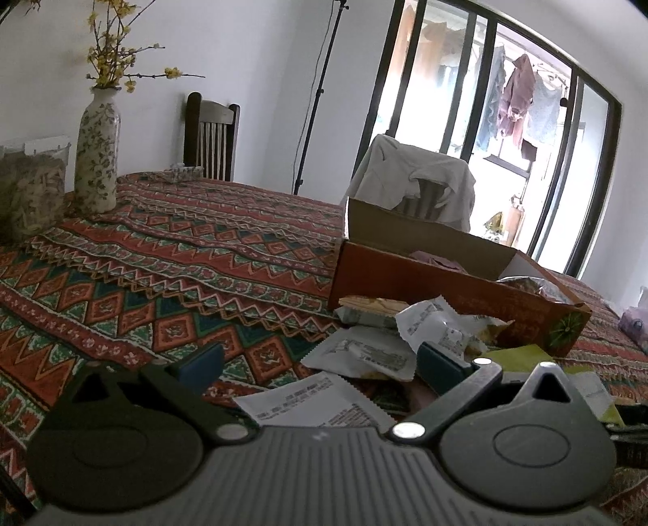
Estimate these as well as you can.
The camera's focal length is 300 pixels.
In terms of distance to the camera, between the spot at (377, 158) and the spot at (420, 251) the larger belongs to the spot at (377, 158).
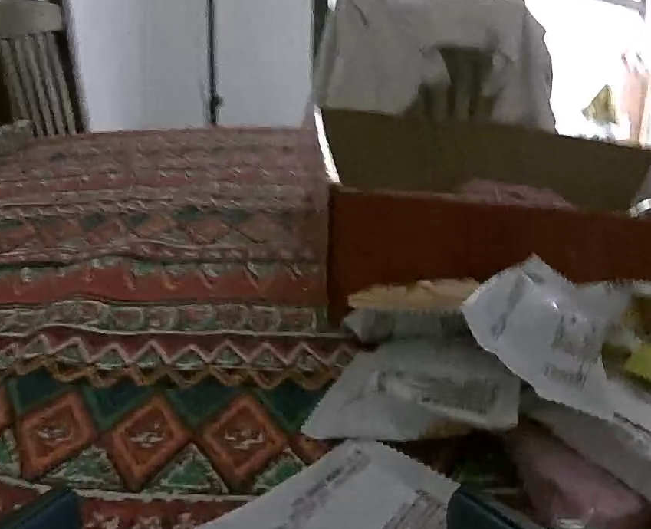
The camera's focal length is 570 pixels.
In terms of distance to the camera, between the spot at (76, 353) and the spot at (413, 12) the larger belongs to the spot at (413, 12).
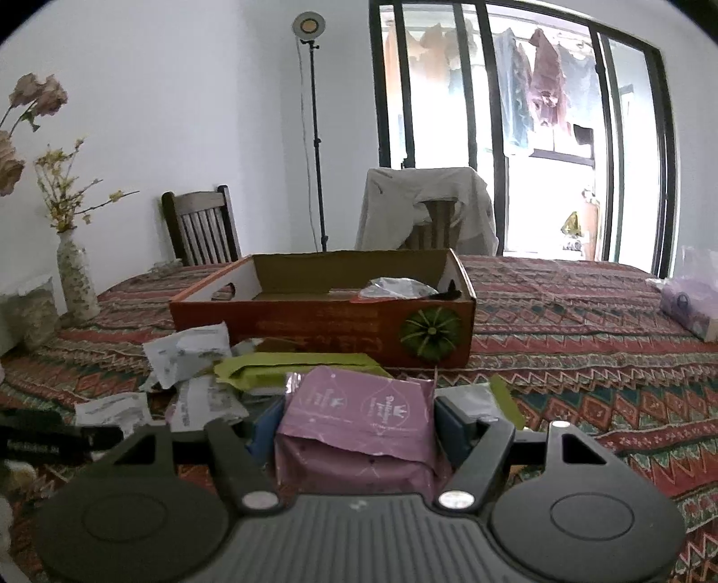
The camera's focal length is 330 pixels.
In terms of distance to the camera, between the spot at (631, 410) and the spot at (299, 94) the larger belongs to the spot at (299, 94).
